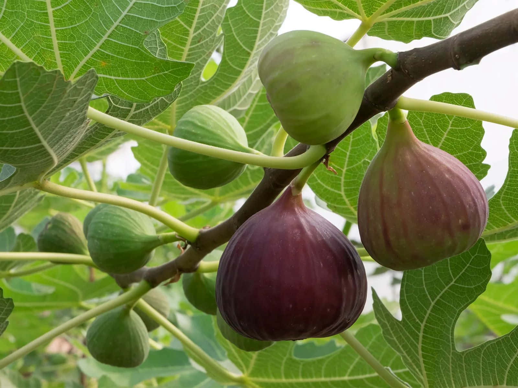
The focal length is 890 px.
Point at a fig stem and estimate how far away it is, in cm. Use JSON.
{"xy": [209, 148], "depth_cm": 31.6}
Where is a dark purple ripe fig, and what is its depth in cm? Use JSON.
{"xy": [289, 275], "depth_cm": 30.9}
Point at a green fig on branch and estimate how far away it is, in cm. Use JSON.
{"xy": [315, 82], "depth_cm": 28.3}
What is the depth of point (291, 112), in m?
0.287
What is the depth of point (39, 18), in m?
0.316
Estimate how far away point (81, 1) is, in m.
0.316
